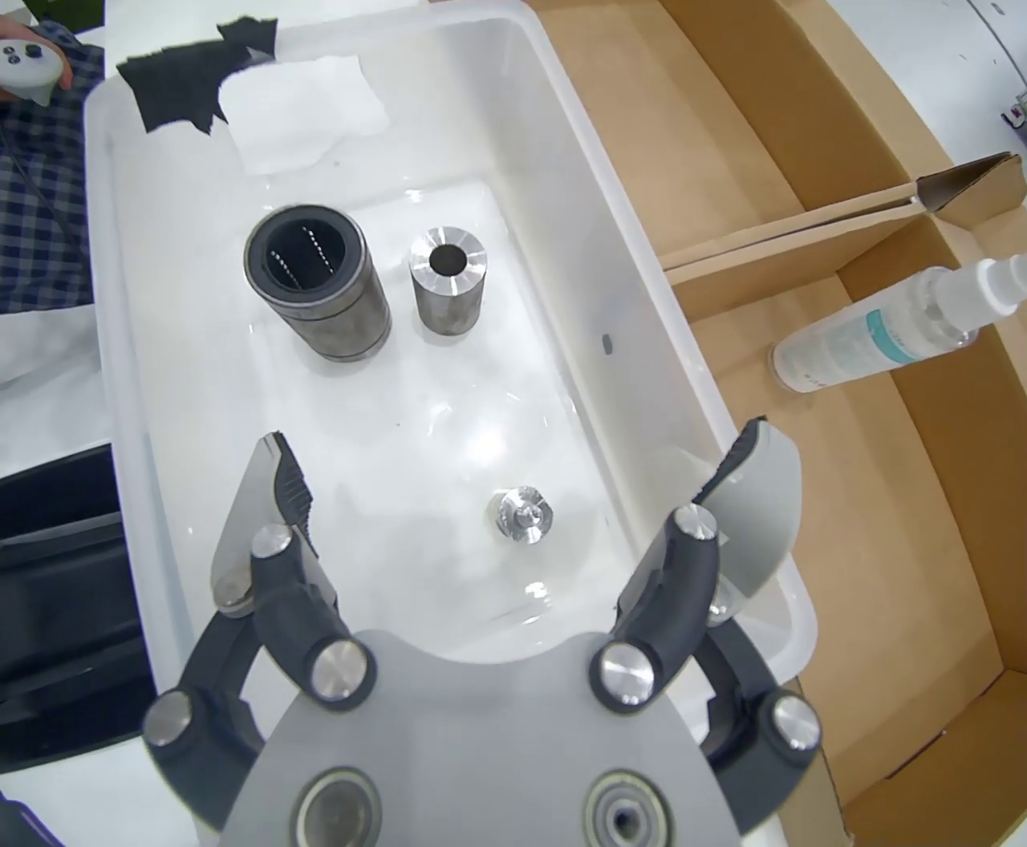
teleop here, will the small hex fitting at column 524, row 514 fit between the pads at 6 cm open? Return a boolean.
true
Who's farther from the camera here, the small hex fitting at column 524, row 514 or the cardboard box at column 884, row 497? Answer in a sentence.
Depth comparison of the small hex fitting at column 524, row 514 and the cardboard box at column 884, row 497: the farther is the cardboard box.
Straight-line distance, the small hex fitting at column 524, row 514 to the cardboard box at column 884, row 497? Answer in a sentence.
The estimated distance from the cardboard box at column 884, row 497 to the small hex fitting at column 524, row 514 is 24.3 cm.
